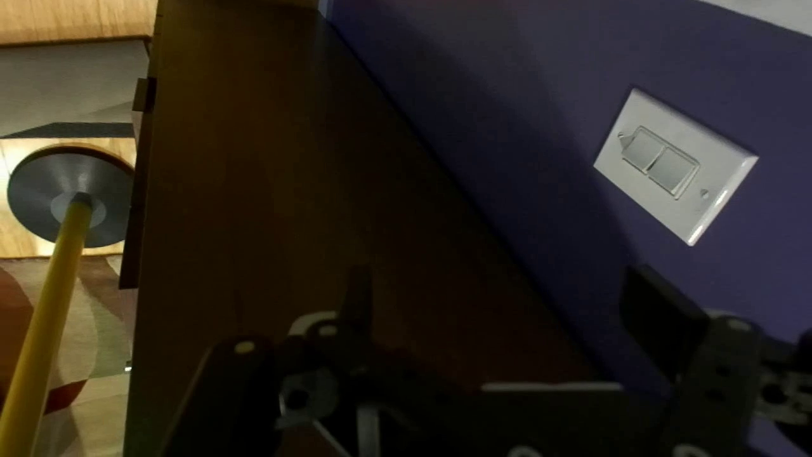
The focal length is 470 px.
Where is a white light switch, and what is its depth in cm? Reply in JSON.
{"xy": [677, 167], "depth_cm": 36.6}
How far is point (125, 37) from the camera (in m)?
1.15
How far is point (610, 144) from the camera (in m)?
0.43
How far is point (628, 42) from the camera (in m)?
0.41
